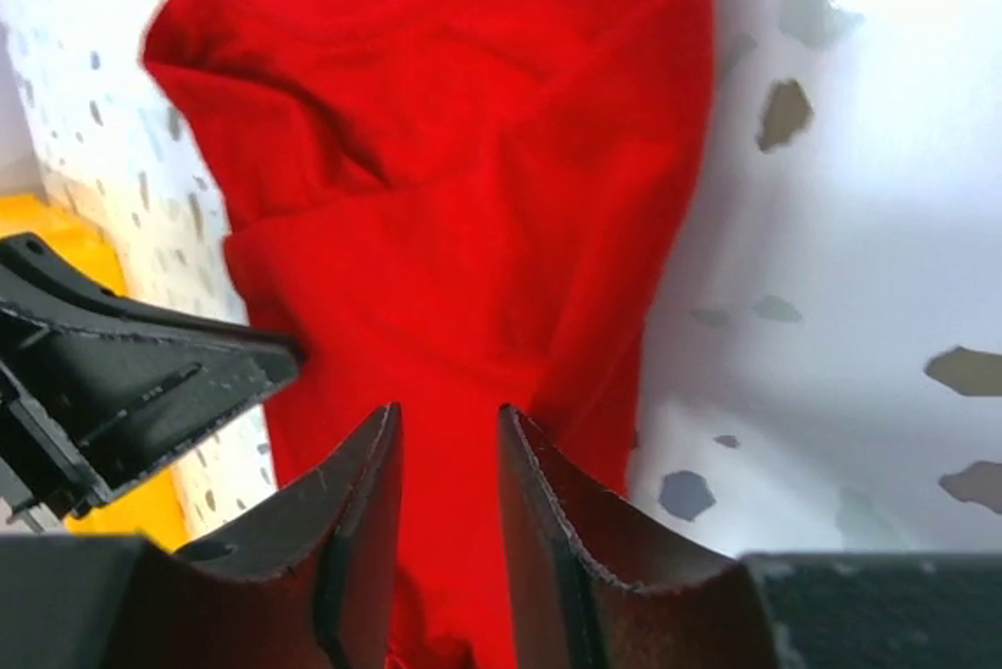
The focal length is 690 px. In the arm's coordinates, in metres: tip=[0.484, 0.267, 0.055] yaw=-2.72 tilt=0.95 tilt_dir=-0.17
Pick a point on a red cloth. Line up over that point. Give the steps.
Red cloth: pixel (450, 130)
Where the gripper would land: (550, 372)
Gap right in the picture ≈ -0.037 m
Gap up in the picture ≈ 0.054 m
Picture right, in the arm's axes = (cos(yaw), sin(yaw)) = (cos(-2.72), sin(-2.72)) = (-0.912, -0.409)
Picture up, in the arm's axes = (-sin(yaw), cos(yaw)) = (0.409, -0.912)
Move = gap right × picture right + gap up × picture up = -0.037 × (-0.912, -0.409) + 0.054 × (0.409, -0.912) = (0.056, -0.034) m
Goal = tip + move = (0.484, 0.267) + (0.056, -0.034) = (0.540, 0.233) m
Length of the move = √(0.056² + (-0.034)²) = 0.066 m
Lined up before the move (within 0.02 m)? 0.066 ≥ 0.02, so no
